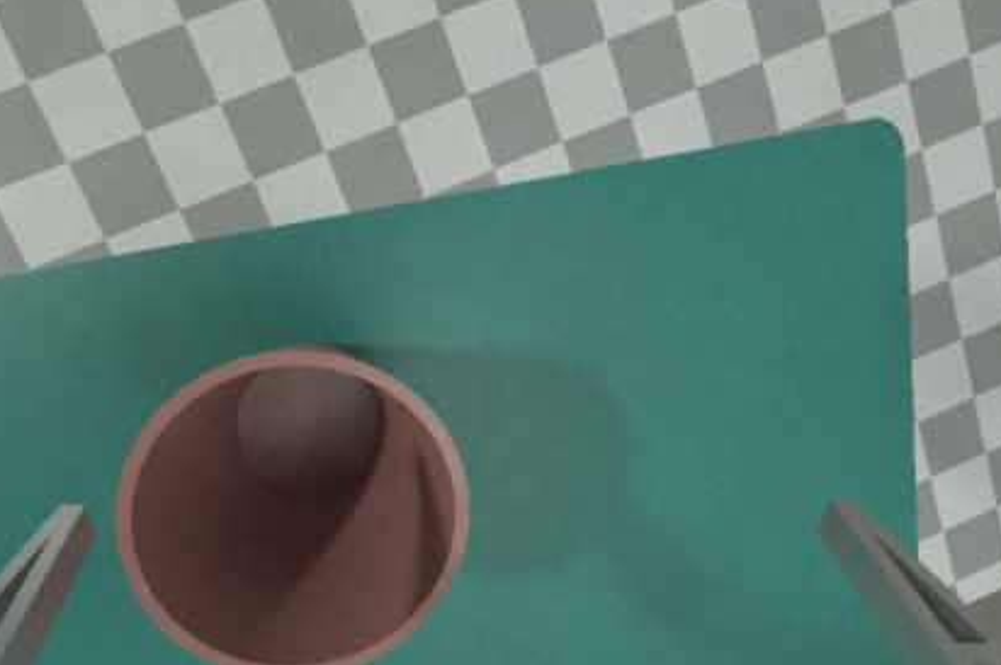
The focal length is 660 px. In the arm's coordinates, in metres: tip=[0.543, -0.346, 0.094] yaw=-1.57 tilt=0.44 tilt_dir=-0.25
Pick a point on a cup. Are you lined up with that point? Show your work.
Cup: pixel (292, 513)
Going straight down, the gripper lands at: (410, 415)
Gap right in the picture ≈ -0.030 m
Gap up in the picture ≈ -0.042 m
Picture right, in the arm's axes = (cos(yaw), sin(yaw)) = (cos(-1.57), sin(-1.57)) = (0.001, -1.000)
Picture up, in the arm's axes = (-sin(yaw), cos(yaw)) = (1.000, 0.001)
Move = gap right × picture right + gap up × picture up = -0.030 × (0.001, -1.000) + (-0.042) × (1.000, 0.001) = (-0.042, 0.030) m
Target = tip + move = (0.543, -0.346) + (-0.042, 0.030) = (0.501, -0.316) m
Distance to move = √((-0.042)² + 0.030²) = 0.052 m
Lined up (within 0.02 m)? 0.052 ≥ 0.02, so no
